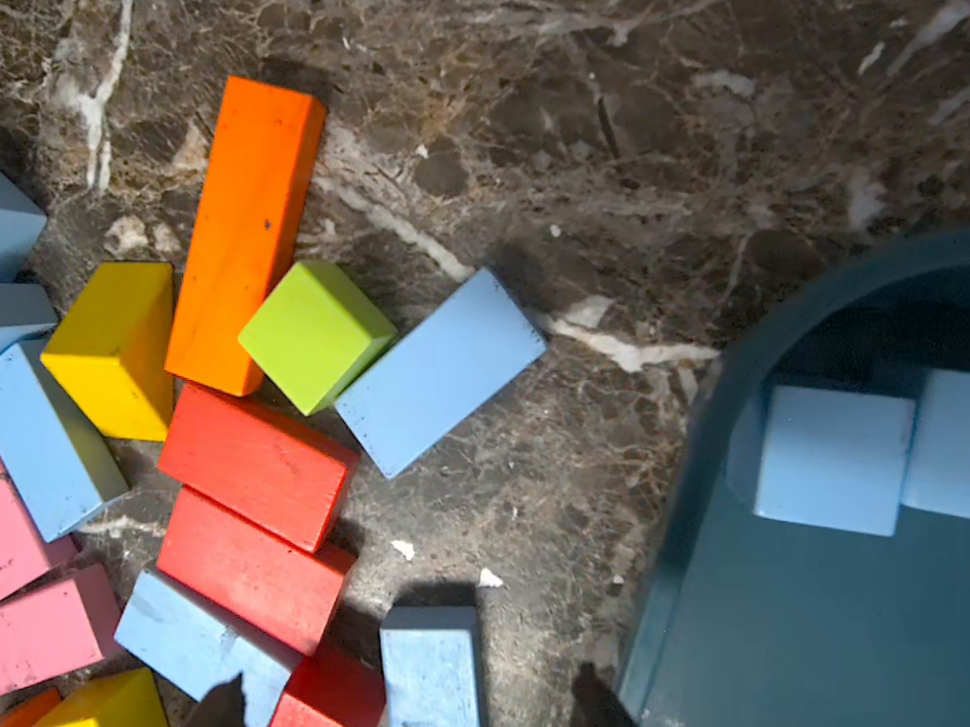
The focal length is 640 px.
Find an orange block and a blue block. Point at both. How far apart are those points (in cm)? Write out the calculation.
Orange block: pixel (268, 127), depth ≈ 19.4 cm
Blue block: pixel (467, 351), depth ≈ 18.5 cm
Difference in the image plane ≈ 8.6 cm
Depth difference = 19.4 - 18.5 = 0.9 cm
Distance = √(difference in the image plane² + depth difference²) = √(8.6² + 0.9²) = 8.6 cm
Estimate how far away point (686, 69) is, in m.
0.18
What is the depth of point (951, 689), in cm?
17.1
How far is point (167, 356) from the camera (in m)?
0.22
